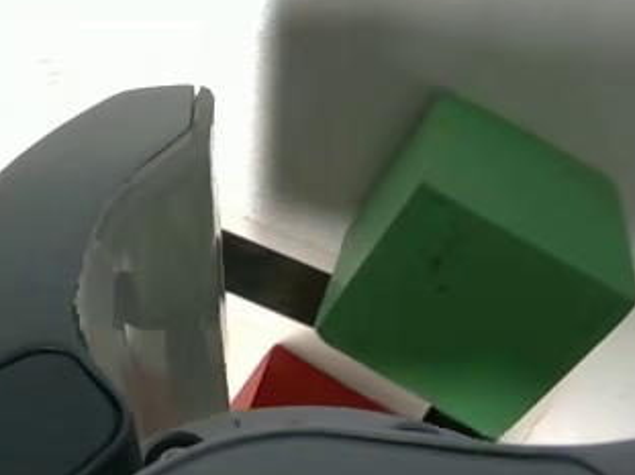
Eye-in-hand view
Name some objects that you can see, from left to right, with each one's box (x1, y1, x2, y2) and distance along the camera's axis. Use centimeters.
- black strip: [223, 230, 331, 326], 19.7 cm
- red block: [231, 345, 388, 412], 20.1 cm

